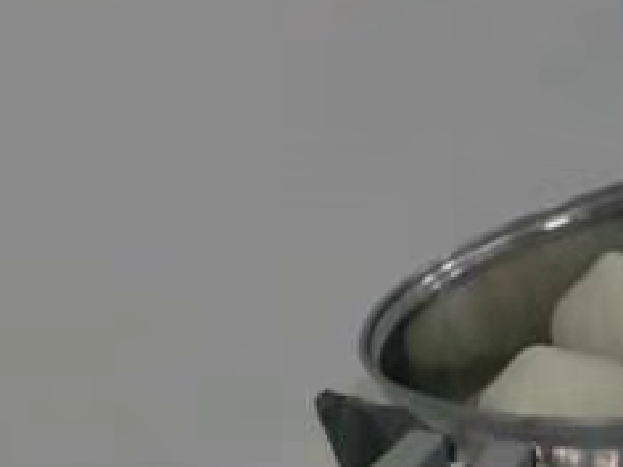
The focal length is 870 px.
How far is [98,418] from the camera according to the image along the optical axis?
2.231 feet

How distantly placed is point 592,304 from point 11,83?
1.377 feet

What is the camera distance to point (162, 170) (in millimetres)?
653

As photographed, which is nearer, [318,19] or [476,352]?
[476,352]

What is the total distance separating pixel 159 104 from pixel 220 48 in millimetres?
61

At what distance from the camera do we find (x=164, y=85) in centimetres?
64.2

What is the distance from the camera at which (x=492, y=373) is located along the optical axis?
469 millimetres

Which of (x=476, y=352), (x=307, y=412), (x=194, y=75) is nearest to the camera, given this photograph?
(x=476, y=352)

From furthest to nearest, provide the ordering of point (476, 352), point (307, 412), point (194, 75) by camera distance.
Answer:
point (307, 412) → point (194, 75) → point (476, 352)

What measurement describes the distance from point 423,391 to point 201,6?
34.5 cm

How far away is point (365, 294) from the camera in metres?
0.688

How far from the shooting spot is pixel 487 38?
66.2 centimetres

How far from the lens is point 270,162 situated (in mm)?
661

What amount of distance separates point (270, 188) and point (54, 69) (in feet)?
0.614

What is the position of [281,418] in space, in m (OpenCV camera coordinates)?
(-0.027, 0.144, 0.698)

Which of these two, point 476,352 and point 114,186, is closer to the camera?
point 476,352

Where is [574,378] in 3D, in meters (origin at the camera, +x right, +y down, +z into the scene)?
(0.101, 0.057, 0.379)

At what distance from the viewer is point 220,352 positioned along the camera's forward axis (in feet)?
2.239

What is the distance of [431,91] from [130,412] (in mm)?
336

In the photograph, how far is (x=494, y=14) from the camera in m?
0.660

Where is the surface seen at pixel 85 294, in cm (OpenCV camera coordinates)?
(-17.6, 4.8, 66.1)

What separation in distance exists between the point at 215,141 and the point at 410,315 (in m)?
0.256

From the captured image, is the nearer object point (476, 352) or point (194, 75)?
point (476, 352)
